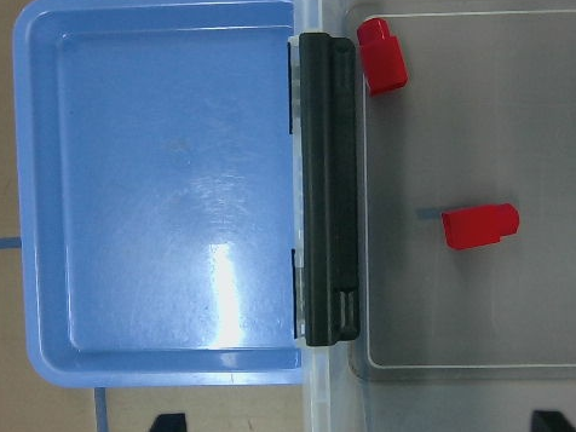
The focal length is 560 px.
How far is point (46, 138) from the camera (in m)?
0.49
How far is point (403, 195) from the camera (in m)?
0.49
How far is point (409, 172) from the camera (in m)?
0.49
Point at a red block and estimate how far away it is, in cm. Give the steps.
Location: (384, 68)
Endpoints: (371, 20), (390, 90)
Size in the image = √((390 - 371)² + (90 - 20)²) = 73 px
Real size ≈ 5.9 cm
Depth = focal length · real size / size in the image = 560 · 5.9 / 73 = 45.3 cm
